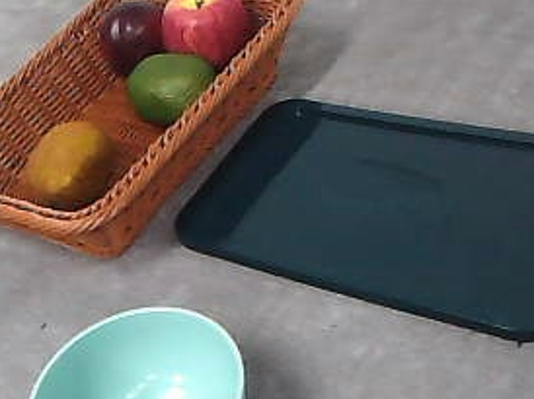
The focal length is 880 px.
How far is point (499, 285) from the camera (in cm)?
50.4
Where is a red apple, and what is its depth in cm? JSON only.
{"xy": [207, 20], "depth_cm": 66.6}
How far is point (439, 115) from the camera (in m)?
0.626
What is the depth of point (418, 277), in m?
0.525
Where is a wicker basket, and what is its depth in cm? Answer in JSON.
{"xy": [69, 82], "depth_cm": 72.9}
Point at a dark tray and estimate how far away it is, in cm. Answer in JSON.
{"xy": [480, 228], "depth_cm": 53.7}
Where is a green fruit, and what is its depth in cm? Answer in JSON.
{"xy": [168, 82], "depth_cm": 65.0}
